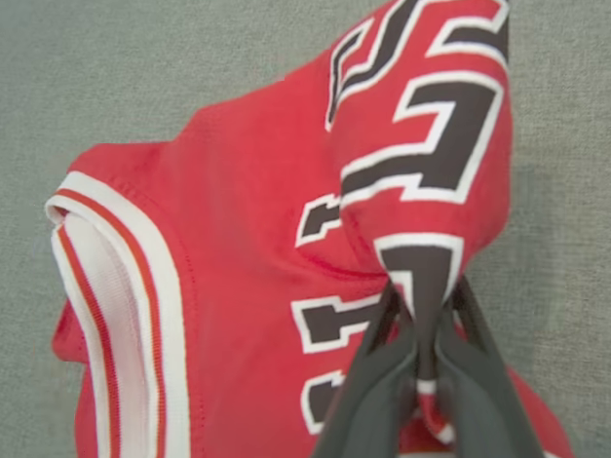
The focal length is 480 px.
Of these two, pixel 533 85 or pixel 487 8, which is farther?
pixel 533 85

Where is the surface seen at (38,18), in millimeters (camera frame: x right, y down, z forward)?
(-198, -159, 408)

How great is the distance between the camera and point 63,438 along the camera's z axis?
0.243 meters

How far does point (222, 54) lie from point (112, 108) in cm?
7.5

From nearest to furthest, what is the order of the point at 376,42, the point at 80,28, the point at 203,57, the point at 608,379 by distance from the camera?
the point at 376,42, the point at 608,379, the point at 203,57, the point at 80,28

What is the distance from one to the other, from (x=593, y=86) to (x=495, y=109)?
124mm

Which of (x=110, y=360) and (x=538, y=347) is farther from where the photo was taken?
(x=110, y=360)

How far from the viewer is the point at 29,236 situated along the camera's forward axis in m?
0.303

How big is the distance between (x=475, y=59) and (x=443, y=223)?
3.2cm

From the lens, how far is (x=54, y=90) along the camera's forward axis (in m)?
0.348

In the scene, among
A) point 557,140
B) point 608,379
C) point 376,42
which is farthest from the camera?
point 557,140

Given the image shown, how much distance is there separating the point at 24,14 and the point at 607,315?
0.465m

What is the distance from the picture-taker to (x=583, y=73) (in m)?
0.179

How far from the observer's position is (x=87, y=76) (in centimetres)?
33.7

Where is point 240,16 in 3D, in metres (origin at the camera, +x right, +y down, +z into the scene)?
(-0.036, -0.122, 0.292)

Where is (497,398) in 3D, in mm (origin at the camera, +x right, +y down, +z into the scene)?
(27, 24, 63)

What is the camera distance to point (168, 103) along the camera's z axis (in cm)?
28.8

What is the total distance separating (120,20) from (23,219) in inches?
5.63

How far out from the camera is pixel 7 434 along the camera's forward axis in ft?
0.864

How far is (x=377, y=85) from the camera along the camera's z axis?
100mm

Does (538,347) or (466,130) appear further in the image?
(538,347)

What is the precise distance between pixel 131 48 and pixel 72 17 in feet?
0.291

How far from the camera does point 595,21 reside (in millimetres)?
185
